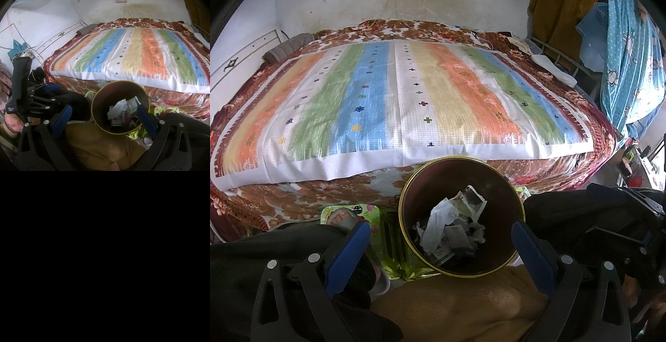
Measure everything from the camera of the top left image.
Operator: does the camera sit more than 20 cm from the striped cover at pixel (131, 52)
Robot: yes
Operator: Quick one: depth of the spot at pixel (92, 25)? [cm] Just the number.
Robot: 123.2
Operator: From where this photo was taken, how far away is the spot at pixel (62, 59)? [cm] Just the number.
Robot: 68.3
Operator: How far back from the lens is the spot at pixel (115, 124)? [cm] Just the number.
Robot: 41.9
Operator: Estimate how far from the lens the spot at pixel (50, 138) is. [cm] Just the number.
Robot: 4.5
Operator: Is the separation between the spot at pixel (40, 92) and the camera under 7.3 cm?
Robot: no
